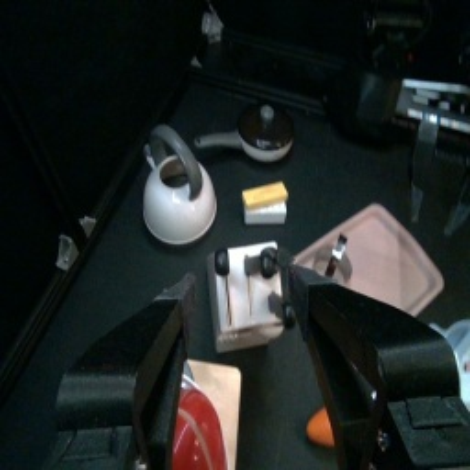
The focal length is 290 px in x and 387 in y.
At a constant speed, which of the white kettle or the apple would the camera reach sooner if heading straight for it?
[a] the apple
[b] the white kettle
[a]
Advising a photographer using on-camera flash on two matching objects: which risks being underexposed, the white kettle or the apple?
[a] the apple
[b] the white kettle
[b]
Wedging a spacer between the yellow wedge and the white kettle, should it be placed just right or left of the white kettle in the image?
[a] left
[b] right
[b]
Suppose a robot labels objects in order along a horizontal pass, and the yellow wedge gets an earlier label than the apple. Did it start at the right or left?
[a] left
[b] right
[b]
